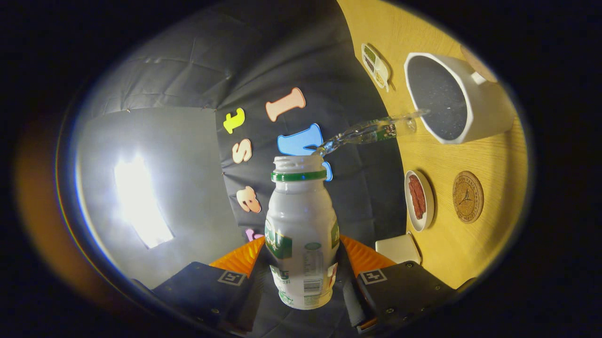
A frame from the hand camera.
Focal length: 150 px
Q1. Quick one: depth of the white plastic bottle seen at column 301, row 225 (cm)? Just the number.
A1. 8.9

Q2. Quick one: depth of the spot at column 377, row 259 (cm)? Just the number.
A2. 8.2

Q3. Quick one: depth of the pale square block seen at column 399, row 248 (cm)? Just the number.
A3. 39.4

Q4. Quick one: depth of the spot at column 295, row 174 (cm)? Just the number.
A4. 9.1

